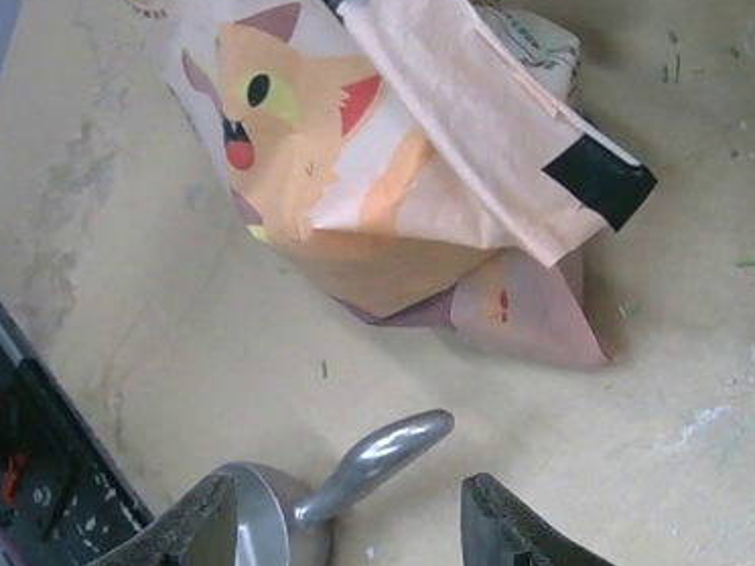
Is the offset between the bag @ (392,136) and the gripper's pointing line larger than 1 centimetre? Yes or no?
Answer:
Yes.
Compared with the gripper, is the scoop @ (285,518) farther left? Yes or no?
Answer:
Yes.
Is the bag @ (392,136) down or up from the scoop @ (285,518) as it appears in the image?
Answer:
Up.
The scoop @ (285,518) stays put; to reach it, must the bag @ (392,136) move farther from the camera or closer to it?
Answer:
Farther.
